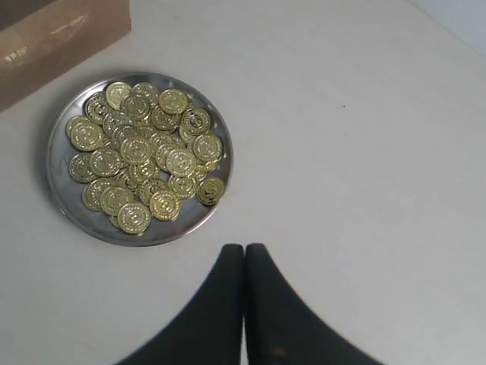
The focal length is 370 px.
Edge to edge, the gold coin at (211, 189) spans 3.4 centimetres.
From the lens, the gold coin at (211, 189) is about 42.8 centimetres away.
The estimated distance from the box at (48, 36) to the plate at (66, 190) is 15.7 centimetres.
